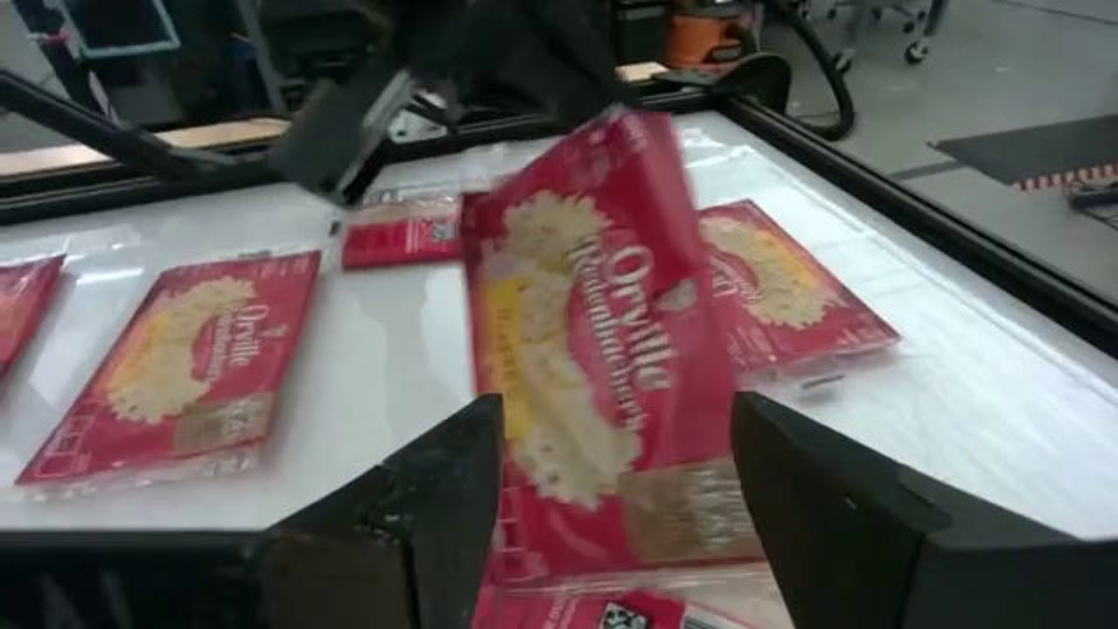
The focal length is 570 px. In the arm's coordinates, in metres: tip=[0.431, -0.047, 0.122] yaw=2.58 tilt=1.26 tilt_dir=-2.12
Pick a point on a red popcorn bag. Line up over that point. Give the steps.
Red popcorn bag: at (600, 341)
Going straight down, the gripper lands: below the image
Gap right in the image ≈ -0.001 m
Gap up in the image ≈ 0.069 m
Image right, in the arm's axes = (cos(yaw), sin(yaw)) = (cos(2.58), sin(2.58)) = (-0.846, 0.533)
Image up, in the arm's axes = (-sin(yaw), cos(yaw)) = (-0.533, -0.846)
Move = gap right × image right + gap up × image up = -0.001 × (-0.846, 0.533) + 0.069 × (-0.533, -0.846) = (-0.036, -0.059) m
Target = tip + move = (0.431, -0.047) + (-0.036, -0.059) = (0.395, -0.106) m
Distance to move = √((-0.036)² + (-0.059)²) = 0.069 m
Lined up to begin with (within 0.02 m)? 0.069 ≥ 0.02, so no
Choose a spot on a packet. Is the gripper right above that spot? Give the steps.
Packet: at (797, 322)
Going straight down, the gripper lands: below the image
Gap right in the image ≈ 0.108 m
Gap up in the image ≈ 0.160 m
Image right, in the arm's axes = (cos(yaw), sin(yaw)) = (cos(2.58), sin(2.58)) = (-0.846, 0.533)
Image up, in the arm's axes = (-sin(yaw), cos(yaw)) = (-0.533, -0.846)
Move = gap right × image right + gap up × image up = 0.108 × (-0.846, 0.533) + 0.160 × (-0.533, -0.846) = (-0.177, -0.078) m
Target = tip + move = (0.431, -0.047) + (-0.177, -0.078) = (0.254, -0.125) m
Distance to move = √((-0.177)² + (-0.078)²) = 0.193 m
Lined up (within 0.02 m)? 0.193 ≥ 0.02, so no
